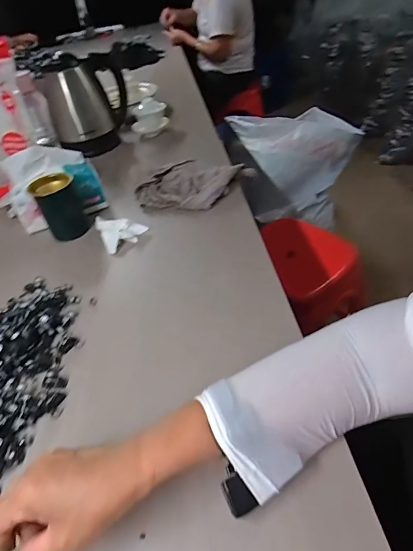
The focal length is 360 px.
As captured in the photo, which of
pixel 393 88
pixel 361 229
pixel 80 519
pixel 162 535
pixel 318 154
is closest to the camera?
pixel 80 519

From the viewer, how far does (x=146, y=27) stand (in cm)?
217.8

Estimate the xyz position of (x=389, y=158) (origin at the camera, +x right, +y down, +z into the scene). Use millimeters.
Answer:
(1006, -644, 1993)

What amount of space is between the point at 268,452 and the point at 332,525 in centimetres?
7.6

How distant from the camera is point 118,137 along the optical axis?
1.00 m

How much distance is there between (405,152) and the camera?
1944 mm

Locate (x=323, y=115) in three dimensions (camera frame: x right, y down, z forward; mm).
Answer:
(385, -527, 1197)

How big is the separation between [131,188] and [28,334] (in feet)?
1.34

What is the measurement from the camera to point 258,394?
0.30 metres

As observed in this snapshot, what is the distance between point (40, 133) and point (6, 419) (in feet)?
3.04

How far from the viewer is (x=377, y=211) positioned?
5.659 feet

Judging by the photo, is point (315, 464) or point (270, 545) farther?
point (315, 464)

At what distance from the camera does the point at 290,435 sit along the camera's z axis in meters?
0.30

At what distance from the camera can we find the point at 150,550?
298 mm

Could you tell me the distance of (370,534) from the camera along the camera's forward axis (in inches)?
11.19

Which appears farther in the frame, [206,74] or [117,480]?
[206,74]

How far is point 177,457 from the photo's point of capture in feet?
0.93

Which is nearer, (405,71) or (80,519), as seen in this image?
(80,519)

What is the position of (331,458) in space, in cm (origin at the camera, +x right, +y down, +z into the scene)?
(11.3, 16.4, 32.6)

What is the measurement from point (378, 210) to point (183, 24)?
139.9 cm

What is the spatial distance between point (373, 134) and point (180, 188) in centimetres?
177.2

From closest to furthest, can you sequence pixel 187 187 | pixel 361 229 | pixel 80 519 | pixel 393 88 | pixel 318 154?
pixel 80 519, pixel 187 187, pixel 318 154, pixel 361 229, pixel 393 88

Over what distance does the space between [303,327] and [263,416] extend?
668 millimetres
